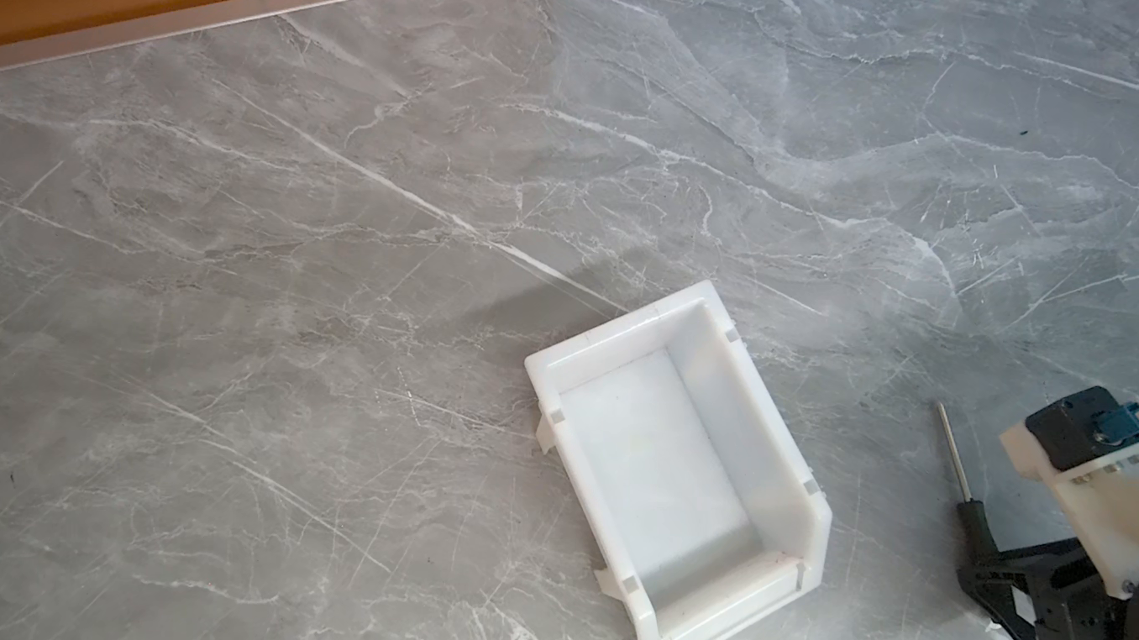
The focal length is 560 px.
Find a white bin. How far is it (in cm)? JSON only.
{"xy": [702, 499], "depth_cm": 37.2}
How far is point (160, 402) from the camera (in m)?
0.359
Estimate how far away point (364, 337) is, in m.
0.383
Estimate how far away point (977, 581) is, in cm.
36.0
